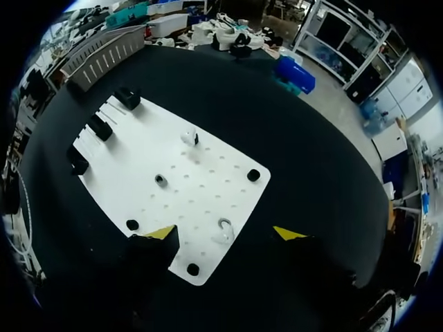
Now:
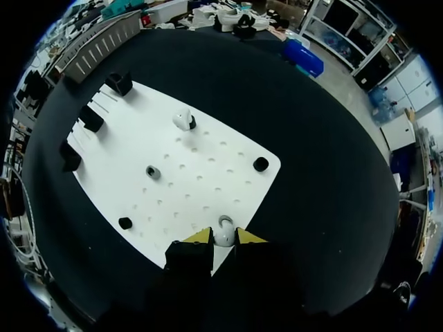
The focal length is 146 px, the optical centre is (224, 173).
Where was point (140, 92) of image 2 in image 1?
[148, 108]
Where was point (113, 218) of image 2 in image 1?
[121, 220]
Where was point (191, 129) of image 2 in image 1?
[195, 145]
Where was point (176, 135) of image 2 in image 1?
[182, 150]
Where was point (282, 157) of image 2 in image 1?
[272, 169]
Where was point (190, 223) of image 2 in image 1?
[193, 225]
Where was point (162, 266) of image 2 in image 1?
hidden
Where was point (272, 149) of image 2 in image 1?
[263, 162]
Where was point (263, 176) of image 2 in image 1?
[255, 185]
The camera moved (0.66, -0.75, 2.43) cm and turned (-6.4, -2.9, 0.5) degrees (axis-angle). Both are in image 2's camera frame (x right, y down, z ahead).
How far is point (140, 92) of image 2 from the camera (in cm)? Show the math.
Same point in image 1: (148, 108)
Lens distortion: too large to triangulate
Estimated depth ≈ 14.6 cm
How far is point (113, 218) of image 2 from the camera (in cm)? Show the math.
Same point in image 1: (121, 220)
Lens distortion: too large to triangulate
Estimated depth ≈ 12.0 cm
